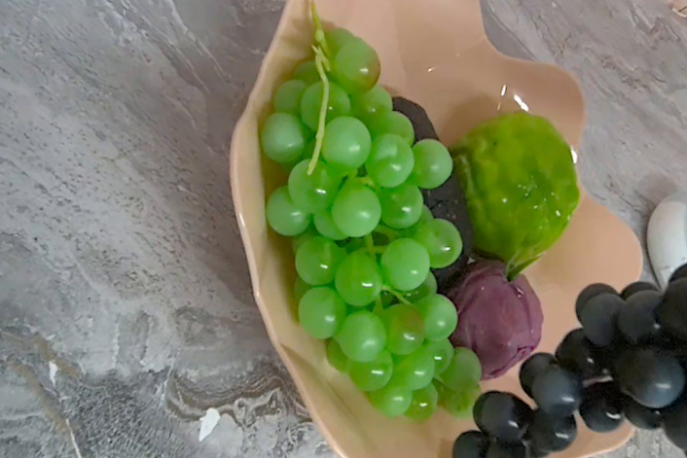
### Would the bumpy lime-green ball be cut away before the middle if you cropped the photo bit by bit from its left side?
no

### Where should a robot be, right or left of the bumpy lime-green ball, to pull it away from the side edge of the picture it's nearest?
left

